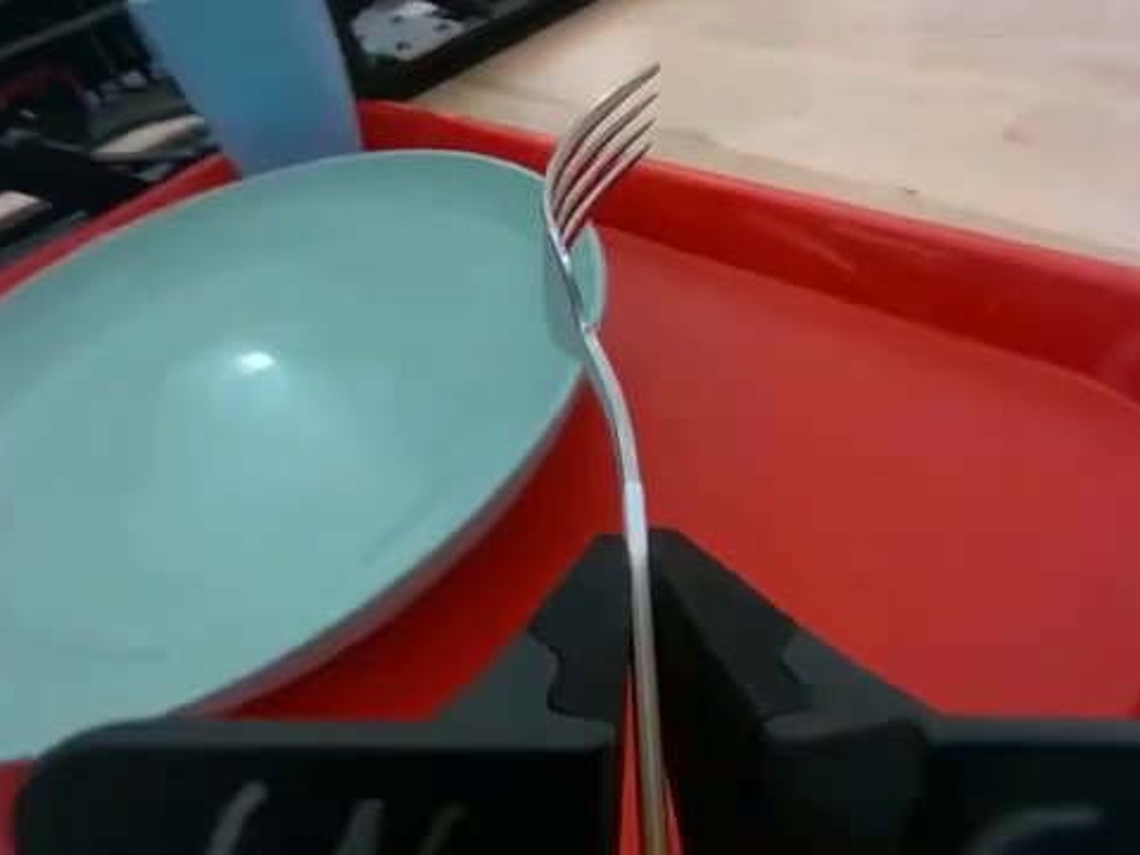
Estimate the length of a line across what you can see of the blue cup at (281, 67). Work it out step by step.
Actual size ≈ 6.9 cm
Endpoints: (182, 89), (342, 54)
Size in the image = √((342 - 182)² + (89 - 54)²) = 164 px
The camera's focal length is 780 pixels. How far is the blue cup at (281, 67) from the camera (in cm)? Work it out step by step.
Depth = focal length · actual size / size in the image = 780 · 6.9 / 164 = 32.8 cm
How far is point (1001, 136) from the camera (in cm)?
29.0
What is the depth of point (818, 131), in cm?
32.0
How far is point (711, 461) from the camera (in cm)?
20.1
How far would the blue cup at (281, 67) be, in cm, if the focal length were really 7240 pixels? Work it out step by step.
Depth = focal length · actual size / size in the image = 7240 · 6.9 / 164 = 304.6 cm
